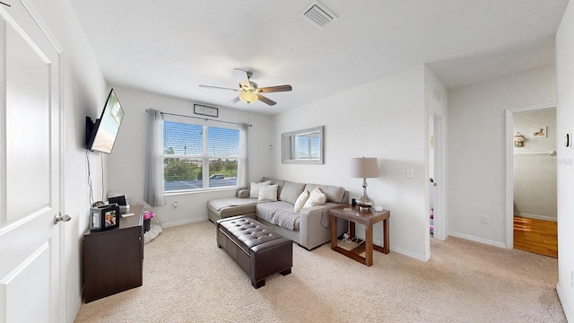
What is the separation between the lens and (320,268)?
2.42 m

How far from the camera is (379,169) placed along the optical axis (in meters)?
3.07

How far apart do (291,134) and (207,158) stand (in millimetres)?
1940

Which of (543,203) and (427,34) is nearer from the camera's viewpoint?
(427,34)

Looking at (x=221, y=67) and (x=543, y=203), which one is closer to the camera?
(x=221, y=67)

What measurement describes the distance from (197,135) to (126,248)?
277 cm

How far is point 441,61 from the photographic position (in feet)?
8.22

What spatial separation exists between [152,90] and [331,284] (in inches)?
161

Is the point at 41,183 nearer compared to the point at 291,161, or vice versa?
the point at 41,183

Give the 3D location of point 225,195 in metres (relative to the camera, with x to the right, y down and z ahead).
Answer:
(-1.41, 0.77, 4.68)

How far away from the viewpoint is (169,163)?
4.04m

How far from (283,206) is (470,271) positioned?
263 centimetres

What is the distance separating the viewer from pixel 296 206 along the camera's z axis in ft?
11.3

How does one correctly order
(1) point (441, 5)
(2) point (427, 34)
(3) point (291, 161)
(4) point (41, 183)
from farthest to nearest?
(3) point (291, 161) → (2) point (427, 34) → (1) point (441, 5) → (4) point (41, 183)

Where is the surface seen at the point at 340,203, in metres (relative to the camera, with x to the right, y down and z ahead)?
(0.89, 0.70, 3.41)

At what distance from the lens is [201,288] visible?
206 centimetres

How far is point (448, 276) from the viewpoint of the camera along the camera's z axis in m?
2.24

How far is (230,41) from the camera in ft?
7.06

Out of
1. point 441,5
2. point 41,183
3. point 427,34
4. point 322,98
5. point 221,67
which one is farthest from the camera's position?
point 322,98

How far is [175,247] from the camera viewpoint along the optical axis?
3.00 metres

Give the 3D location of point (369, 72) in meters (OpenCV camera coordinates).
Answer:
(1.15, -1.25, 2.85)

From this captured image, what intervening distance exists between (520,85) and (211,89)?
4.60m

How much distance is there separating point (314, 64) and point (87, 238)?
3.04m
